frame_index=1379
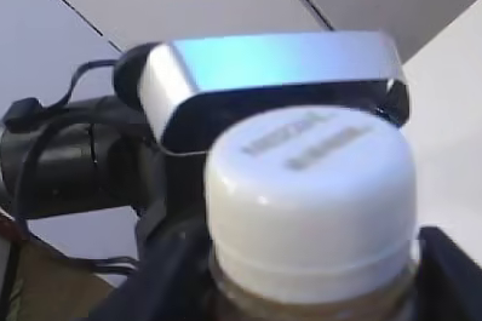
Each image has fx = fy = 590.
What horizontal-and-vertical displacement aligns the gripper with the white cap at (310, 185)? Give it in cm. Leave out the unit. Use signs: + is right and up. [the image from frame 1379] +0.2, +2.8
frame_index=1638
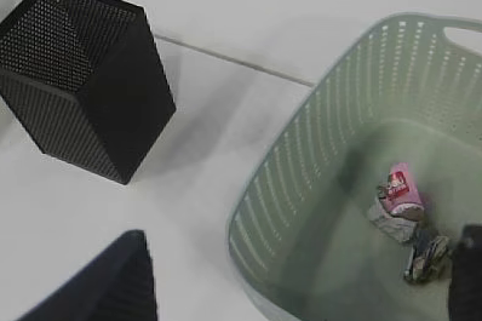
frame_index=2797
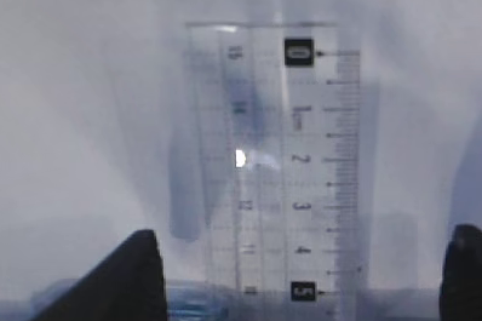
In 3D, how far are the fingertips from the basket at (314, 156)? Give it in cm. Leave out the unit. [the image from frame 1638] 26.5
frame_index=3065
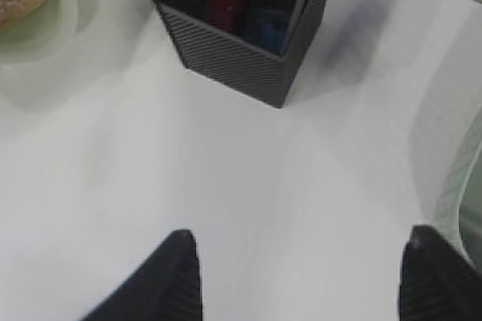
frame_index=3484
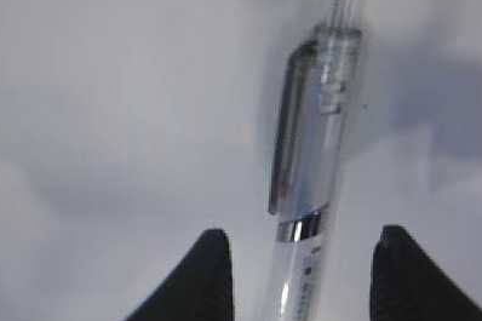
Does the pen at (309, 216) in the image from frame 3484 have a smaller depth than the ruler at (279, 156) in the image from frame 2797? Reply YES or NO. NO
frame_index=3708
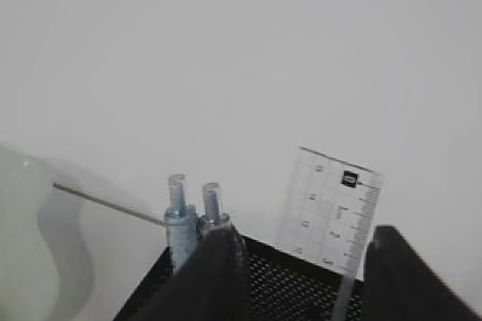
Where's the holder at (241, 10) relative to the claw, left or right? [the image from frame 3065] left
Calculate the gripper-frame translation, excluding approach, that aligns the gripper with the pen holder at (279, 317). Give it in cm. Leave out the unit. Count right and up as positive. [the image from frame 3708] -0.6, -7.5
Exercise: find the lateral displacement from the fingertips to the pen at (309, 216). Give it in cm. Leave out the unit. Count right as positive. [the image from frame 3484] +0.3
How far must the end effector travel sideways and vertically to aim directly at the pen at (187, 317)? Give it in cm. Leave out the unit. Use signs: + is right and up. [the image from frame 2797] -2.5, -2.2
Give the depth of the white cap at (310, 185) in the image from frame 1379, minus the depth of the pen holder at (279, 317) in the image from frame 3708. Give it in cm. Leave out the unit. -11.8
